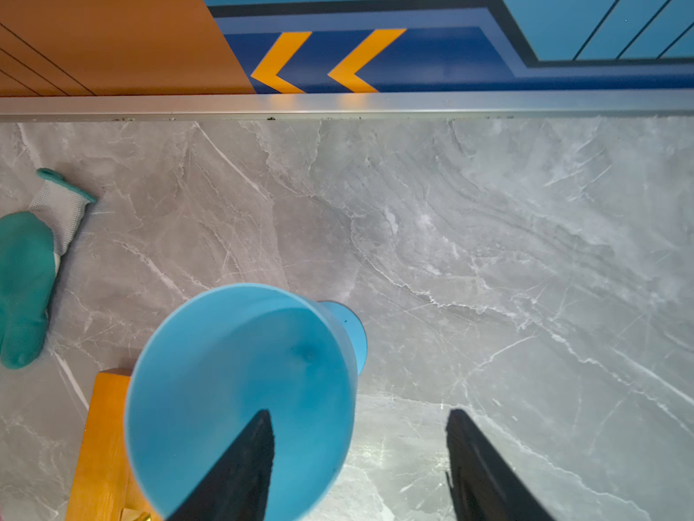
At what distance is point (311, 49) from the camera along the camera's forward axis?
28.1cm

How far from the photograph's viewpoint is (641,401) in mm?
234

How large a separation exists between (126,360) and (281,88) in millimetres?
301

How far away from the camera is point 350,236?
284mm

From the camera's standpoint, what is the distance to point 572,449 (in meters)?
0.236

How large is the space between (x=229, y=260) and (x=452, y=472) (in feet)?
0.846

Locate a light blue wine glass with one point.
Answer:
(238, 365)

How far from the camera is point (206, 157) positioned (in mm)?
316

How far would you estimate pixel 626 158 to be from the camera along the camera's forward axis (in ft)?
0.859

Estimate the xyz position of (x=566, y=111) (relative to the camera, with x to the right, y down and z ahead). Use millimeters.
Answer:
(213, -135, 278)

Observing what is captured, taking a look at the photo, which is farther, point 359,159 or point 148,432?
point 359,159

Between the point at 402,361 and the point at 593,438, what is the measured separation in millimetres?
160

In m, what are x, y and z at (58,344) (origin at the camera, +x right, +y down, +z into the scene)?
(-0.278, 0.076, 0.306)

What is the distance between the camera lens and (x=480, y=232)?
26.9cm

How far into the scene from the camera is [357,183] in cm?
29.1

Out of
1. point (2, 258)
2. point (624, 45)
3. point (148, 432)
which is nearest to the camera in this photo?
point (148, 432)

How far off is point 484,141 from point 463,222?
0.078 metres

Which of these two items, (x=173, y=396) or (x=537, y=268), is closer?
(x=173, y=396)
